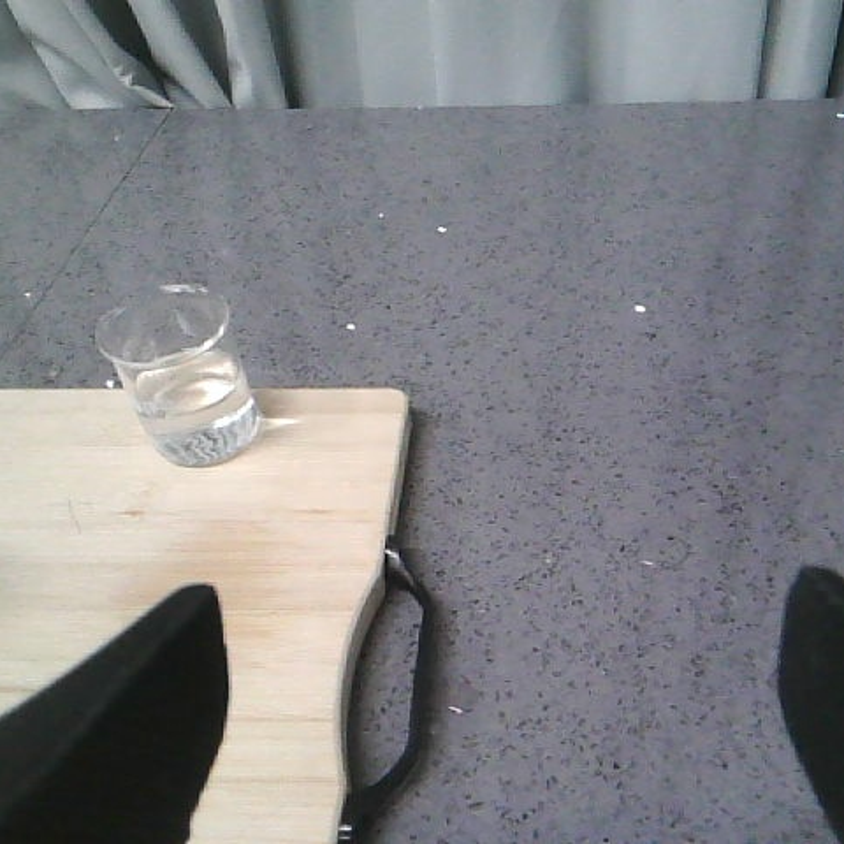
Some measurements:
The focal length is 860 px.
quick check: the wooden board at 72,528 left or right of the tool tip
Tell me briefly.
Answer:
The answer is left.
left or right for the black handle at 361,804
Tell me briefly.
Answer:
Left, as far as I can tell.
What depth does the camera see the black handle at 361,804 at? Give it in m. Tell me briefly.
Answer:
Maybe 0.264 metres.
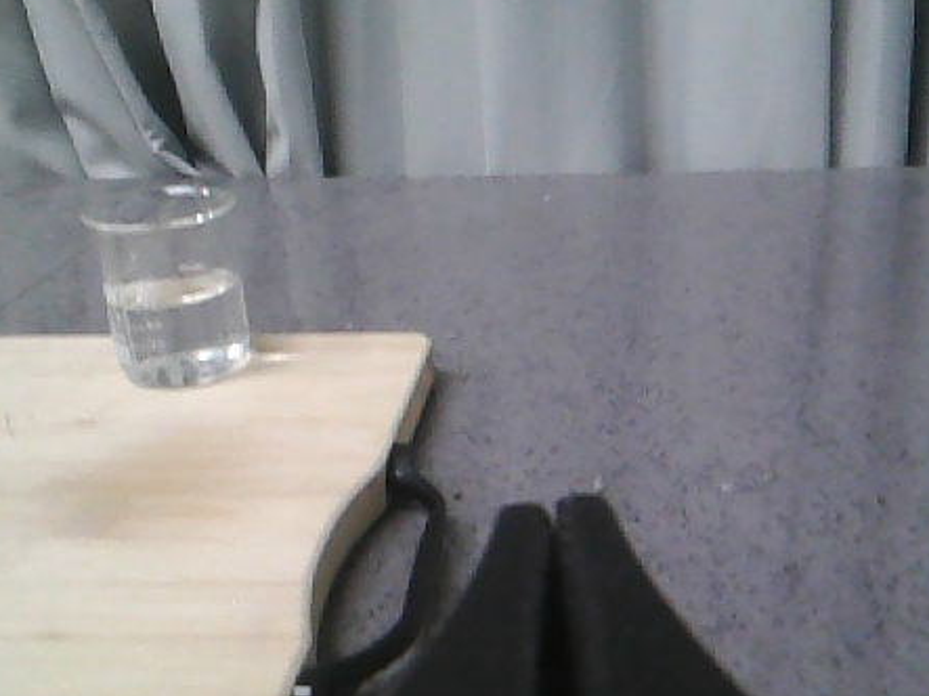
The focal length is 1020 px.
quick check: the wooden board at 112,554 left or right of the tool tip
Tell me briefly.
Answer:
The answer is left.
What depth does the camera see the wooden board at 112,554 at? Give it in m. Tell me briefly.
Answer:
Maybe 0.263 metres.
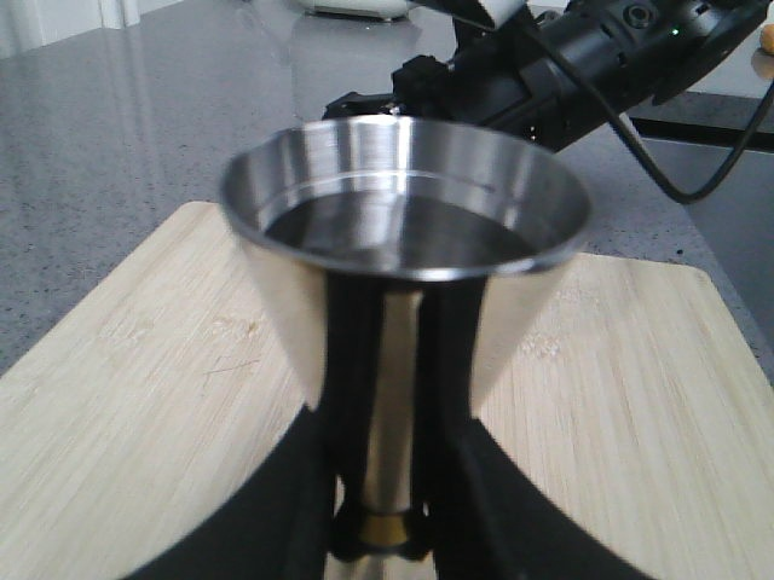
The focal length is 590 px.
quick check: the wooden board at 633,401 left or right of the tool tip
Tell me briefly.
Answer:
The answer is right.
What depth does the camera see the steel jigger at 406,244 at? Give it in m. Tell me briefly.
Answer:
Maybe 0.099 metres.
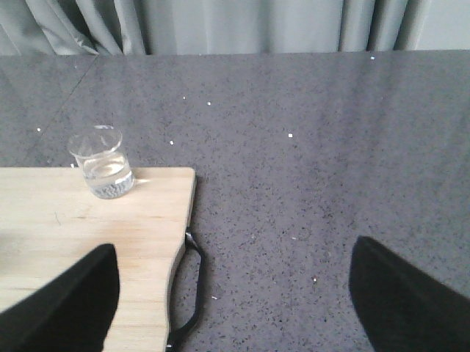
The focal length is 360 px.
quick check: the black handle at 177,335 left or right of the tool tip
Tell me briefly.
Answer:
The answer is left.
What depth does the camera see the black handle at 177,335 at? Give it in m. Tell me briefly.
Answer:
Maybe 0.269 metres.
